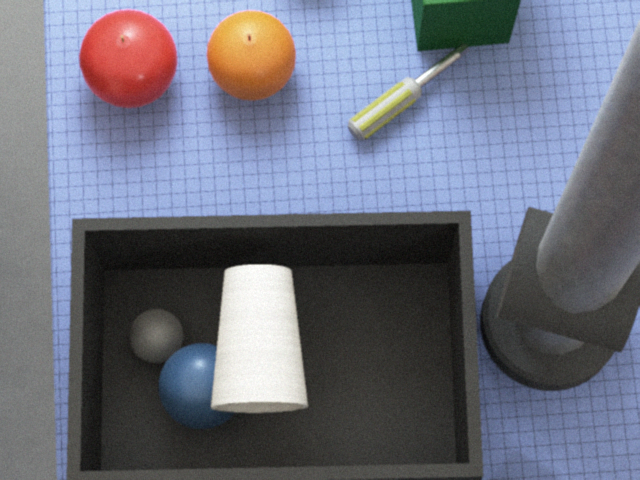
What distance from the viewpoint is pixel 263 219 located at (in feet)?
4.14

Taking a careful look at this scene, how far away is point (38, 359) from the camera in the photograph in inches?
85.67

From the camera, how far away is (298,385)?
1.25 m

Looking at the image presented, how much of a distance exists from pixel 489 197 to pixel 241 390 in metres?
0.29

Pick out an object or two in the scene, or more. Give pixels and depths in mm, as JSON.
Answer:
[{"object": "ball", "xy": [156, 335], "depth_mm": 1315}, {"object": "screwdriver", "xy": [398, 98], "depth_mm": 1393}]

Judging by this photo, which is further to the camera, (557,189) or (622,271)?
(557,189)

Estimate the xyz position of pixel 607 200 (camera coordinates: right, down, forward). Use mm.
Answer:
(166, -23, 968)

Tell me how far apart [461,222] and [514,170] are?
15.5 centimetres

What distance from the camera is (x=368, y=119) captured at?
1.39m

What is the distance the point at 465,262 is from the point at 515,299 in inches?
2.80

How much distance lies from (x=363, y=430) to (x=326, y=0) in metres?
0.37

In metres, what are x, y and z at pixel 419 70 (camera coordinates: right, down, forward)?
(0.084, -0.144, 1.423)

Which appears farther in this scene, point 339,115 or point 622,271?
point 339,115

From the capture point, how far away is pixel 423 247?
1325 mm

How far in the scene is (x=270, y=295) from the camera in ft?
4.11

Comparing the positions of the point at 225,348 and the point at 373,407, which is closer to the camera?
the point at 225,348

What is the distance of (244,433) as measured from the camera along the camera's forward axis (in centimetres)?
133.6

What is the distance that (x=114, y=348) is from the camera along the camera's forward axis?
135.5 centimetres
